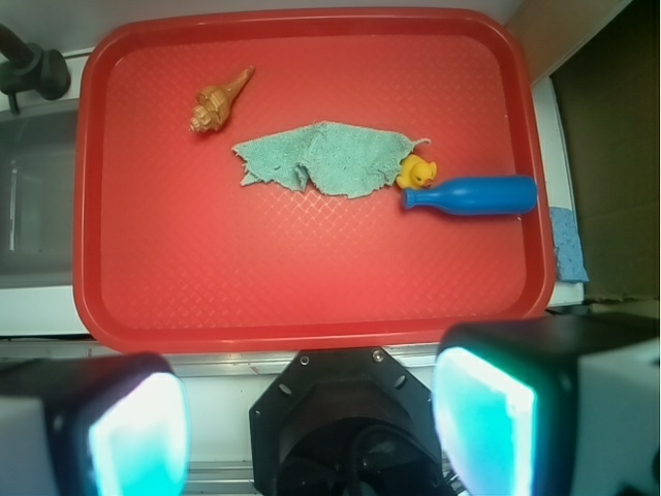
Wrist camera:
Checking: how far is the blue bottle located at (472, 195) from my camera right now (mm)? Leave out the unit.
282
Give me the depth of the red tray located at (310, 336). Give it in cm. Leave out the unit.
27.9
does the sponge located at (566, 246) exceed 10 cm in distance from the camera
Yes
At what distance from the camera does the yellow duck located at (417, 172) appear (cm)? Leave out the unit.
29.1
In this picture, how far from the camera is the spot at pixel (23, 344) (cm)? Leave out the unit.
29.6
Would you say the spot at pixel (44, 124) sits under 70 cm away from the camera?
Yes
